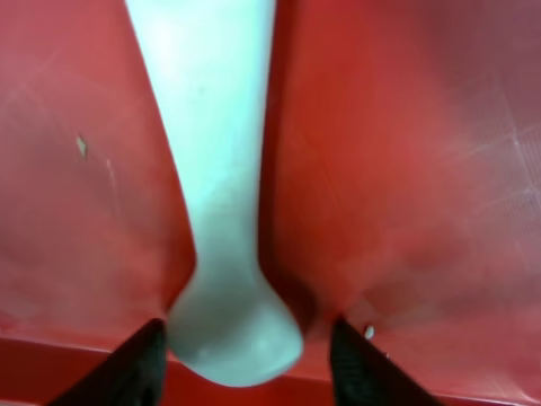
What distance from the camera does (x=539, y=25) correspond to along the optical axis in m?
0.05

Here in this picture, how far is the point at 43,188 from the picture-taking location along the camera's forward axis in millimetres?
67

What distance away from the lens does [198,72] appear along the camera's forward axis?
0.05 metres

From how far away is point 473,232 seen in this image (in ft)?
0.23

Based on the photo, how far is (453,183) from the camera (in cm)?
6.2

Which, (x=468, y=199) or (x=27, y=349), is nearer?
(x=468, y=199)

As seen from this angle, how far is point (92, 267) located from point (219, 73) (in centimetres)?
5.8

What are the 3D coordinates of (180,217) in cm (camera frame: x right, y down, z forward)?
(-1.8, 0.3, 7.1)

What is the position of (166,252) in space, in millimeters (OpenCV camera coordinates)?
(-23, 11, 78)

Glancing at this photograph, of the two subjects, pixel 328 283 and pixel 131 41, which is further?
pixel 328 283

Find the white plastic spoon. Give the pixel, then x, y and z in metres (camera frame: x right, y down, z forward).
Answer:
(212, 169), at (-0.010, -0.006, 0.061)

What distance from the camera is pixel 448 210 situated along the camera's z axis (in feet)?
0.22

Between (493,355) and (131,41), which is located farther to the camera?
(493,355)

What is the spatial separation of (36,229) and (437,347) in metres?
0.10

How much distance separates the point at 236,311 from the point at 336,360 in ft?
0.09

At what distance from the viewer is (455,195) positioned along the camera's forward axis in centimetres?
6.4

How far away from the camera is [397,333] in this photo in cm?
9.6

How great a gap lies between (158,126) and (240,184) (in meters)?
0.02
